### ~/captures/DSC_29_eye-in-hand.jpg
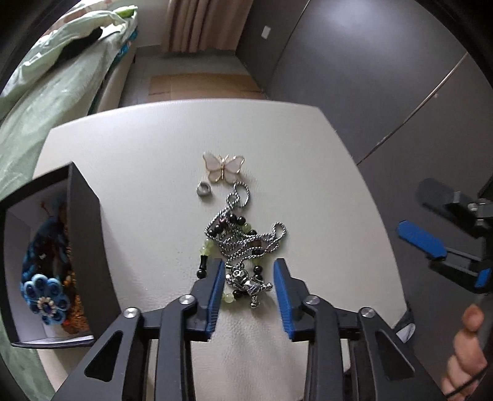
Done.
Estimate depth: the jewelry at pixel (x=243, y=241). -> Around 6.1 in.
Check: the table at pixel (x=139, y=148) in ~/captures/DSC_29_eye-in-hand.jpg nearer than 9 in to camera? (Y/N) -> Y.
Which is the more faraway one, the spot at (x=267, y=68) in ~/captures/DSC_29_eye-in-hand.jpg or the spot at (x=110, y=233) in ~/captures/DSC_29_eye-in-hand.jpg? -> The spot at (x=267, y=68) in ~/captures/DSC_29_eye-in-hand.jpg.
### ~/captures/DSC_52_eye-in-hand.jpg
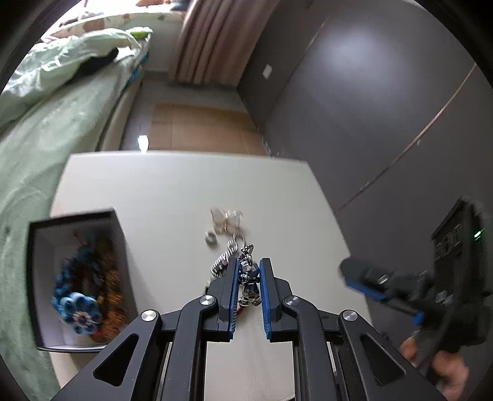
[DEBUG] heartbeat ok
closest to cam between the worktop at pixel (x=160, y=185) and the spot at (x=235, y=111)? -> The worktop at pixel (x=160, y=185).
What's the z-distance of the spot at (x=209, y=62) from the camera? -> Around 42.0 in.
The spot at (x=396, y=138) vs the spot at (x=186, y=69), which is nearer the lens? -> The spot at (x=396, y=138).
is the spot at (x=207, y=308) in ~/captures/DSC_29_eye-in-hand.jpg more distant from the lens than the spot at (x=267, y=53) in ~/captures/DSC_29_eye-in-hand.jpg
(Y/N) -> N.
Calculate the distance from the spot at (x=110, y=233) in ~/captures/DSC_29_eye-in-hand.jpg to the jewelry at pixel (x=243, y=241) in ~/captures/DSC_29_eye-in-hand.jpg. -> Around 4.5 in.
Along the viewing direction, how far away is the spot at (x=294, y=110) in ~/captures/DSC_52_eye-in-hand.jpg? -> Around 33.3 in.
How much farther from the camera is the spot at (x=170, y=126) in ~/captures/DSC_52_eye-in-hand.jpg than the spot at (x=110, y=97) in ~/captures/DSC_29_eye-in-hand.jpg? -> 18.8 in.
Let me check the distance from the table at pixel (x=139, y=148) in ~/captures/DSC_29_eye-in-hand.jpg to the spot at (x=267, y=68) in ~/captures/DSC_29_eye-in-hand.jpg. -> Around 43.6 in.
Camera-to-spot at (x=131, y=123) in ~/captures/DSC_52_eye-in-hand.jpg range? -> Around 32.5 in.
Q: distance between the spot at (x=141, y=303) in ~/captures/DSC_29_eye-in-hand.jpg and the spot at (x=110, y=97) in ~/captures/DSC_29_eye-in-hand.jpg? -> Around 27.9 in.
